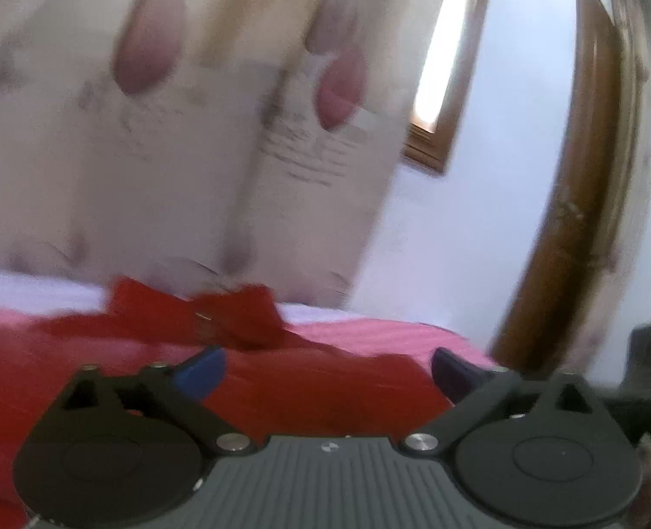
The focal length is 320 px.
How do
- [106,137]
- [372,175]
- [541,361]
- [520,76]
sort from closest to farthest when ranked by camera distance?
[106,137] → [372,175] → [520,76] → [541,361]

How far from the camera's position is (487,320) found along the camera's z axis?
90.0cm

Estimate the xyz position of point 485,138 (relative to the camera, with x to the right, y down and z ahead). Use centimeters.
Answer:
(37.2, -29.8, 64.7)

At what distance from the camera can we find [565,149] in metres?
0.838

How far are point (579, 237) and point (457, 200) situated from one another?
2.977ft

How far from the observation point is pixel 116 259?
386 mm

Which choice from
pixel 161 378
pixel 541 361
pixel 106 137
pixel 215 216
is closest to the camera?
pixel 161 378

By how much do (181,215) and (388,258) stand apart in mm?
397

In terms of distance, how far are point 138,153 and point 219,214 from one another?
0.474 feet

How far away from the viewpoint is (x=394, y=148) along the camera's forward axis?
20.78 inches

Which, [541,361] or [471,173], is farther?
[541,361]

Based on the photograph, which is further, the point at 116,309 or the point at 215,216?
the point at 215,216

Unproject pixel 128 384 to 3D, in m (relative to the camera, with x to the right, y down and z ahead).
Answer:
(-0.057, 0.034, 0.076)

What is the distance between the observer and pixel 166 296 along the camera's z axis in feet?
1.236

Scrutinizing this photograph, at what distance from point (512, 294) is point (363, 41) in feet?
2.887

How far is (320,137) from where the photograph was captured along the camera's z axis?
442mm

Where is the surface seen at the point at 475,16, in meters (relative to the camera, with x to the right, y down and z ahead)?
(0.331, -0.562, 0.501)

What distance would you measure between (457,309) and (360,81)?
621mm

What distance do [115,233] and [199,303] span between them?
15.5 cm

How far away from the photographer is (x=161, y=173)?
1.198 feet

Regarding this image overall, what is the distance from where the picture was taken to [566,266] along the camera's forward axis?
1093mm

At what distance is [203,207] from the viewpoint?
41.3 cm

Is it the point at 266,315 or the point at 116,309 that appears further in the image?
the point at 266,315
